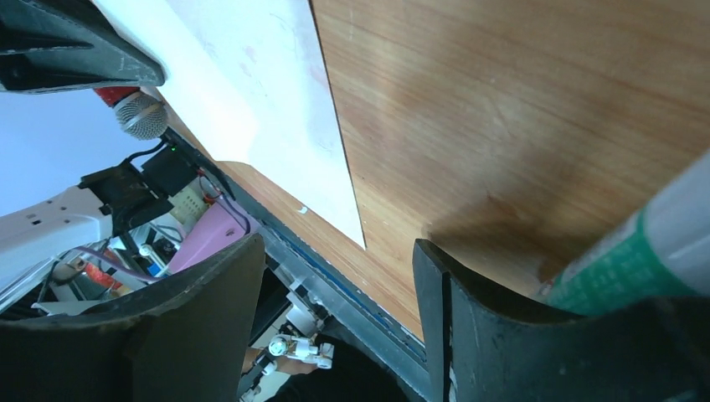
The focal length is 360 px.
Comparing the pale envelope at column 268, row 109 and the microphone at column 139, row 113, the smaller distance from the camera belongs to the pale envelope.
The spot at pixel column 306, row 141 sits 16.9cm from the camera.
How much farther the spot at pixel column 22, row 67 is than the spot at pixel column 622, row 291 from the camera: 12.4cm.
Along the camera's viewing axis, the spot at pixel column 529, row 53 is 6.1cm out.
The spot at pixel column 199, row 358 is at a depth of 8.7cm.
